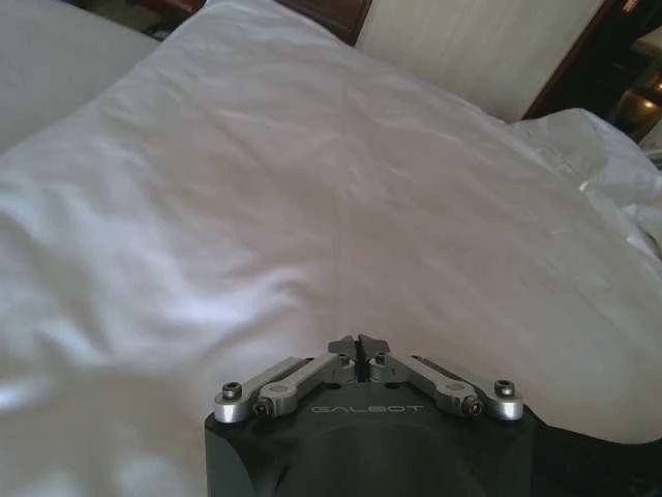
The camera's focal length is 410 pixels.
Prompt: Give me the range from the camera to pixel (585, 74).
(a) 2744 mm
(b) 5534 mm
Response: (a)

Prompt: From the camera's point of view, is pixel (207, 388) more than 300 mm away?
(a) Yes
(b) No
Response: (b)

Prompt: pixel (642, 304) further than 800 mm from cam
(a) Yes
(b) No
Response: (b)

